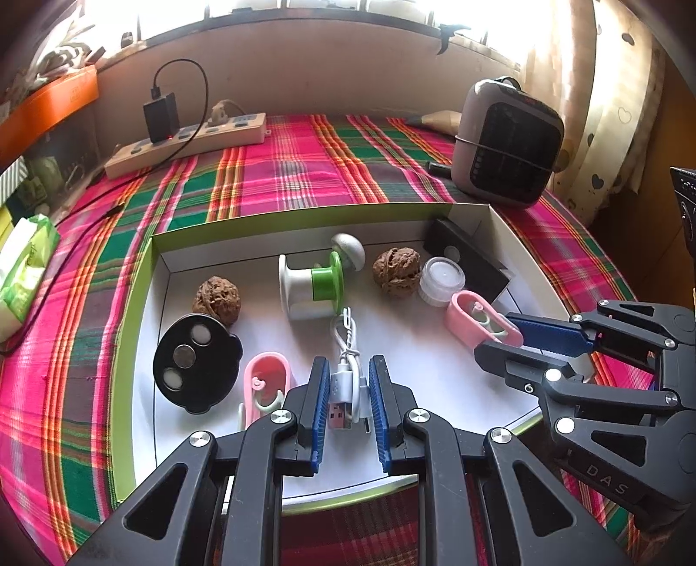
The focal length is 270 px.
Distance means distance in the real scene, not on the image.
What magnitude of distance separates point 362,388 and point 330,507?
55 mm

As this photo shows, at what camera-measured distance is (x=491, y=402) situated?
123mm

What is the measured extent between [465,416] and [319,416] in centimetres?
8.4

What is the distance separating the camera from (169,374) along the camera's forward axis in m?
0.099

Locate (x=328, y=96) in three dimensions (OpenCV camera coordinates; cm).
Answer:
(-3.3, -35.9, 38.7)

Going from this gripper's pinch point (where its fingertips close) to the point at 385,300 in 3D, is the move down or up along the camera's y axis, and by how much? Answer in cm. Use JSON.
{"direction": "up", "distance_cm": 3.2}

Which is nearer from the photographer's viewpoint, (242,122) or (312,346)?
(312,346)

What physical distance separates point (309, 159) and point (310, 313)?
207 millimetres

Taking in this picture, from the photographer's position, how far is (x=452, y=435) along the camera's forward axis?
0.066 metres

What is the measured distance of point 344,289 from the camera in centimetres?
15.9

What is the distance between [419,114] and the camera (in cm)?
44.0

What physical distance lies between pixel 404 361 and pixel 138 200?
0.299 m

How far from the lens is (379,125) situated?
1.241ft

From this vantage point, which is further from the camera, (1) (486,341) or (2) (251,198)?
(2) (251,198)

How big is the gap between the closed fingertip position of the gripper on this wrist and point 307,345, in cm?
2.3

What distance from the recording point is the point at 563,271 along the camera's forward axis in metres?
0.201

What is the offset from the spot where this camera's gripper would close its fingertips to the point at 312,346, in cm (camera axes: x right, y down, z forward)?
(-1.7, -0.8, 0.5)

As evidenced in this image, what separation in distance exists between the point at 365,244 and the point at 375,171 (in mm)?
123

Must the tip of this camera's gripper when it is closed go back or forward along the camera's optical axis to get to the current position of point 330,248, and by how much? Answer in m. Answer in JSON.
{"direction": "forward", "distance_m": 0.046}

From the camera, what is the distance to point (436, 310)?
0.513 feet

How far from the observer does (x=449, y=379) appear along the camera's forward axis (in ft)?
0.429

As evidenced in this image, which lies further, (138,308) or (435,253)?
(435,253)

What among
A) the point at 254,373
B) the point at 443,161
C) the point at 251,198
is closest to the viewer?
the point at 254,373

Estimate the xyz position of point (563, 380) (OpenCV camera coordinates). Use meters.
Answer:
(0.088, 0.035, 0.078)

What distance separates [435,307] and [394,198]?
119mm

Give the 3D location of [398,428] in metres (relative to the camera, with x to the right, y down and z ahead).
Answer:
(0.016, 0.040, 0.073)

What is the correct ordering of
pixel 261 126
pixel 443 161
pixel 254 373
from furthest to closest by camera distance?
pixel 443 161 > pixel 261 126 > pixel 254 373
